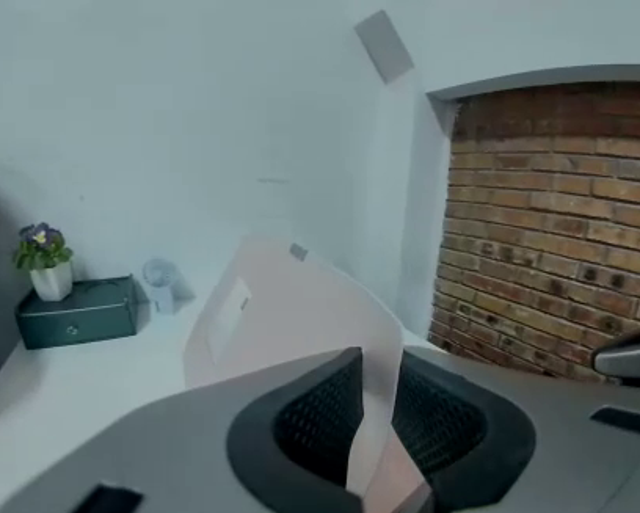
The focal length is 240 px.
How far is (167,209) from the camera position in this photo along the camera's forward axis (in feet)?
1.709

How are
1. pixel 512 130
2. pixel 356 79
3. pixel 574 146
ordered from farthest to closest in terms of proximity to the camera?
pixel 356 79
pixel 512 130
pixel 574 146

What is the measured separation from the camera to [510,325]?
0.580 m

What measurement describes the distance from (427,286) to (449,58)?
79.1 cm

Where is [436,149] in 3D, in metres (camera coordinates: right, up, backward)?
(0.389, 0.364, -0.686)

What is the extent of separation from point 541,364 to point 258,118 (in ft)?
3.534

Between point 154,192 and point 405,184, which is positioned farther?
point 405,184

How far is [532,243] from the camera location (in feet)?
1.656

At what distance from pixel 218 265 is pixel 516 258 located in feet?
2.764

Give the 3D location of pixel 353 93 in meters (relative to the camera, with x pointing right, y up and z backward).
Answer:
(0.092, 0.529, -0.658)

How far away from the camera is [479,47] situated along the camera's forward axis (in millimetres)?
414

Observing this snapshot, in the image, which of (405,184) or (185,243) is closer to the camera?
(185,243)

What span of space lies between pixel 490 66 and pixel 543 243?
52.5 centimetres

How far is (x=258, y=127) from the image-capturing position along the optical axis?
1.858ft

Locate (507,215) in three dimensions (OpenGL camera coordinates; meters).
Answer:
(0.557, 0.115, -0.561)

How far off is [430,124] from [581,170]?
0.483 meters

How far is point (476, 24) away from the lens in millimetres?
397

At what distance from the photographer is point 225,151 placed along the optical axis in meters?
0.547

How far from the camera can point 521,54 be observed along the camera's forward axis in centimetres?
32.6

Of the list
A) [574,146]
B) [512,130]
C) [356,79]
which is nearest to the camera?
[574,146]

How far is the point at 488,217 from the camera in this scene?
617 mm

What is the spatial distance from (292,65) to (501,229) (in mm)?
791
